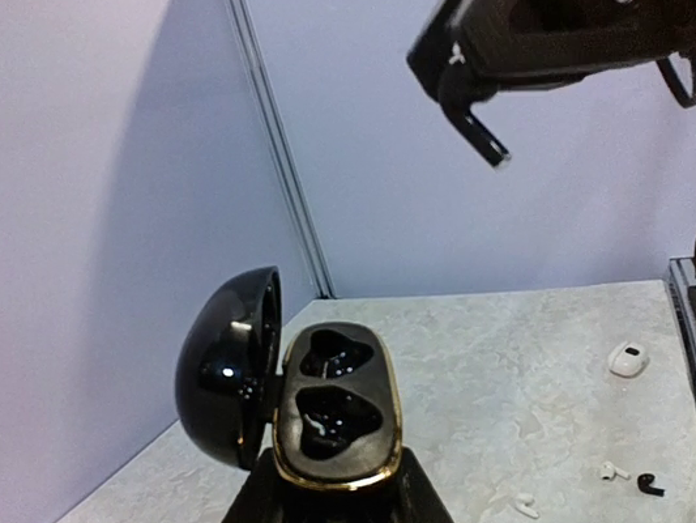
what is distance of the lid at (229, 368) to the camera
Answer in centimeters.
8.4
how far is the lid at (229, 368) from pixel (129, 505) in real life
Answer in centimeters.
55.2
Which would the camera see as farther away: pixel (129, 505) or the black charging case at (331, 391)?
pixel (129, 505)
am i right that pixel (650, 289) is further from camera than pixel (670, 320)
Yep
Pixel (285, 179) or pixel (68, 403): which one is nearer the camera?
pixel (68, 403)
